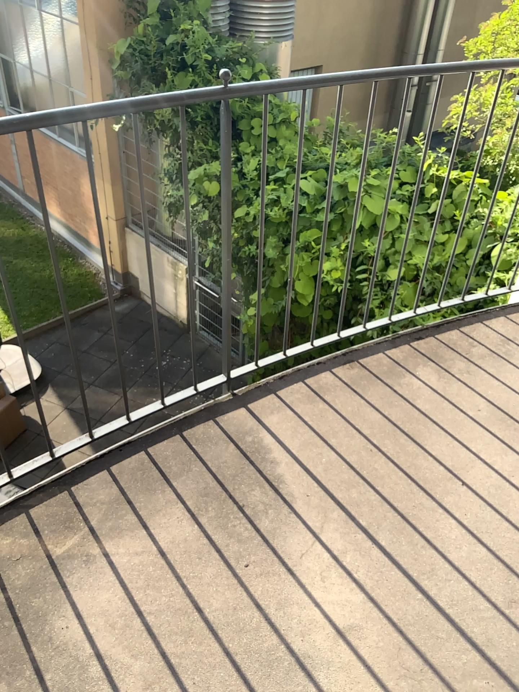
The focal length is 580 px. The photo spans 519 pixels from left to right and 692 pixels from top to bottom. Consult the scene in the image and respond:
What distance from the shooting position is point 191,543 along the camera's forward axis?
5.22 ft

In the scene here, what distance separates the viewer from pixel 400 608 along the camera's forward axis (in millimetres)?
1481

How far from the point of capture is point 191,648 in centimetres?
137

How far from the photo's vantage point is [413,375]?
2.20 metres

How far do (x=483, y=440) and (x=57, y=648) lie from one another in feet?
4.66

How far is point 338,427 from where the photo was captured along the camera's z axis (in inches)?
77.8

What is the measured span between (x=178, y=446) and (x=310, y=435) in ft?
1.44

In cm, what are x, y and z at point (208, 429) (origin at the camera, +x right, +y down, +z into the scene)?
(-18, 29, 193)

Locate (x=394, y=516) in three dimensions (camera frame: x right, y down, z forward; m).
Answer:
(0.39, 0.51, 1.70)

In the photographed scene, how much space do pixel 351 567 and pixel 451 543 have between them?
1.01 feet

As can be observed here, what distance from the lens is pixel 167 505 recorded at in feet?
5.52

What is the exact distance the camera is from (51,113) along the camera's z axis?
1.23m

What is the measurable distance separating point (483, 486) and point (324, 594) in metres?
0.65

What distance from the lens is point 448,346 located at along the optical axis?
234 centimetres

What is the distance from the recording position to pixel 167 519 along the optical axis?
165 centimetres

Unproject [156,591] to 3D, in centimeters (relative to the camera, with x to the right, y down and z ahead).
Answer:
(-26, 63, 147)

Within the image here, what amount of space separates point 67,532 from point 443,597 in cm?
102

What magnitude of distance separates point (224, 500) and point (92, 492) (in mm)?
392
